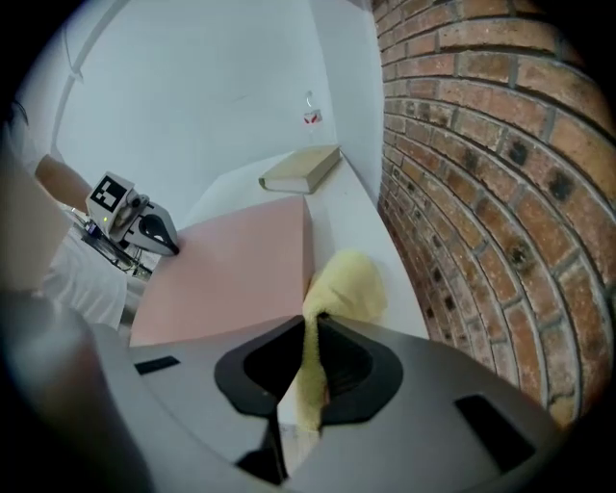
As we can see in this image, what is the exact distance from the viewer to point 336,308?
0.351 feet

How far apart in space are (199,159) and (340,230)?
2.770 ft

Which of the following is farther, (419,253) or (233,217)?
(419,253)

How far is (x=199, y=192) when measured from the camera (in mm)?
744

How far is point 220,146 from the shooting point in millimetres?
558

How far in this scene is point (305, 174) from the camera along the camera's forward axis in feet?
0.959

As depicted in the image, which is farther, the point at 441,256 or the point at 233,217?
the point at 441,256

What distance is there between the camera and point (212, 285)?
0.148m

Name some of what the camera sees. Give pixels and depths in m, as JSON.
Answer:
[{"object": "bunched pale-yellow cloth", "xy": [347, 283], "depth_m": 0.125}]

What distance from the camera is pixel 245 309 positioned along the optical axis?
130 millimetres

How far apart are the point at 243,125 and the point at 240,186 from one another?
319 mm

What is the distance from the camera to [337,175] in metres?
0.353

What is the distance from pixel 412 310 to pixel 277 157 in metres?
0.686

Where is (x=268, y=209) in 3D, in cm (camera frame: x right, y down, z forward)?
(-6.6, -5.4, 21.6)

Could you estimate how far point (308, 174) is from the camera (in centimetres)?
29.5

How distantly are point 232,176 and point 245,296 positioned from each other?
2.081ft

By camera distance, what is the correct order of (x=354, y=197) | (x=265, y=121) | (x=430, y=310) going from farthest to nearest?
(x=265, y=121) > (x=430, y=310) > (x=354, y=197)

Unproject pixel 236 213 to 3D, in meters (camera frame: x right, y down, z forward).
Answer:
(-0.129, -0.054, 0.232)
